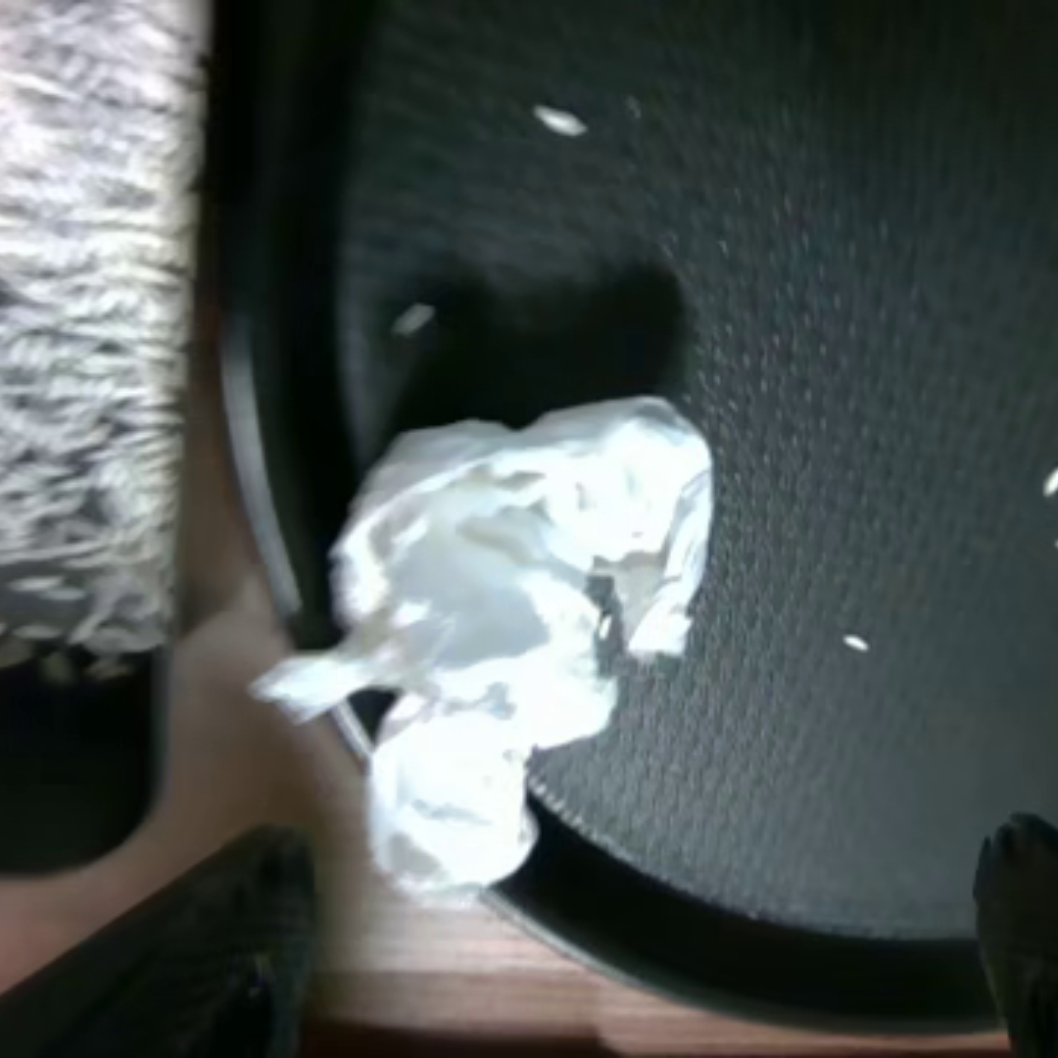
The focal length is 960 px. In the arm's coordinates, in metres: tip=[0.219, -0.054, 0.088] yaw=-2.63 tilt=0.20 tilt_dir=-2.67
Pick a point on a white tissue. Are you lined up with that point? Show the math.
White tissue: at (504, 512)
Going straight down, the gripper lands at: (560, 558)
Gap right in the picture: about -0.008 m
Gap up in the picture: about 0.008 m
Picture right, in the arm's axes = (cos(yaw), sin(yaw)) = (cos(-2.63), sin(-2.63)) = (-0.872, -0.490)
Picture up, in the arm's axes = (-sin(yaw), cos(yaw)) = (0.490, -0.872)
Move = gap right * picture right + gap up * picture up = -0.008 * (-0.872, -0.490) + 0.008 * (0.490, -0.872) = (0.011, -0.003) m
New position = tip + move = (0.219, -0.054) + (0.011, -0.003) = (0.230, -0.057) m
Length of the move = sqrt(0.011^2 + (-0.003)^2) = 0.011 m
Lined up (within 0.02 m)? 0.011 < 0.02, so yes
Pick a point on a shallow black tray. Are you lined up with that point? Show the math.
Shallow black tray: at (959, 236)
Going straight down, the gripper lands at: (560, 558)
Gap right in the picture: about 0.078 m
Gap up in the picture: about 0.043 m
Picture right, in the arm's axes = (cos(yaw), sin(yaw)) = (cos(-2.63), sin(-2.63)) = (-0.872, -0.490)
Picture up, in the arm's axes = (-sin(yaw), cos(yaw)) = (0.490, -0.872)
Move = gap right * picture right + gap up * picture up = 0.078 * (-0.872, -0.490) + 0.043 * (0.490, -0.872) = (-0.047, -0.076) m
New position = tip + move = (0.219, -0.054) + (-0.047, -0.076) = (0.172, -0.130) m
Length of the move = sqrt((-0.047)^2 + (-0.076)^2) = 0.089 m
Lined up (within 0.02 m)? 0.089 >= 0.02, so no
